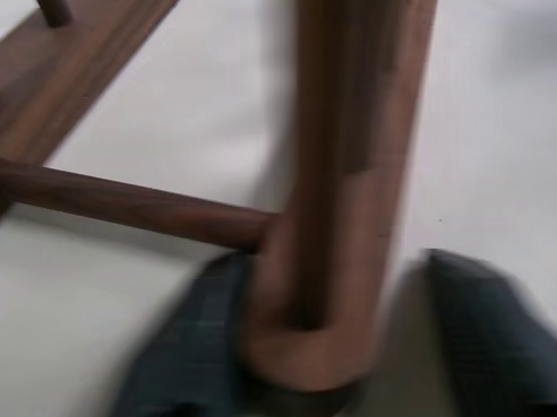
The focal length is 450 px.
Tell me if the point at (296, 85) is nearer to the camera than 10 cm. Yep.
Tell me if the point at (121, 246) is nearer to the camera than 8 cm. Nope.
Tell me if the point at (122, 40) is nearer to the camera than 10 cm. Nope.
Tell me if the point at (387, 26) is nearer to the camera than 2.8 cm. Nope.
